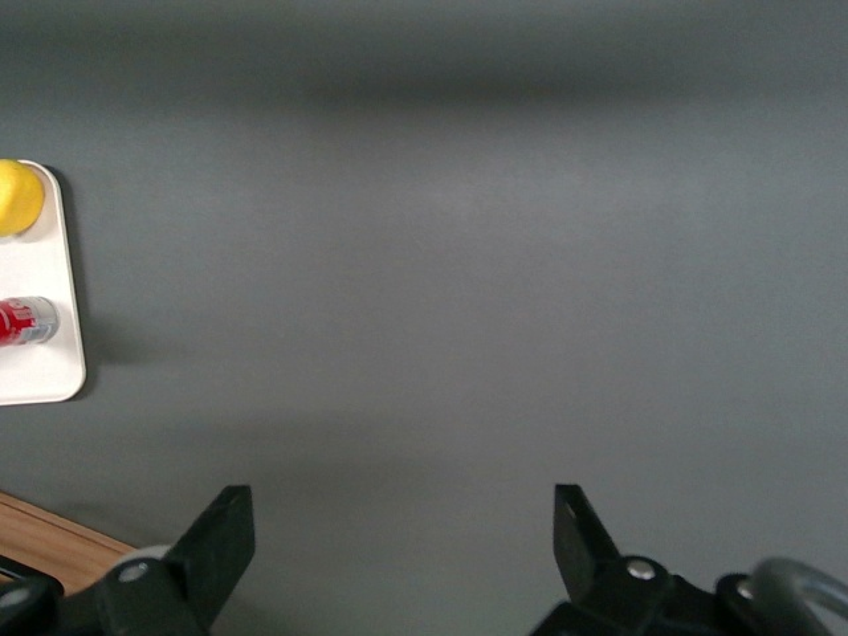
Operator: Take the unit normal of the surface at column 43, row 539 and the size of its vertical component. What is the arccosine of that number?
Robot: 15 deg
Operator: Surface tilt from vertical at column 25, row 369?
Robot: 89 deg
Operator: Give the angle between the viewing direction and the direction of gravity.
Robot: 5 deg
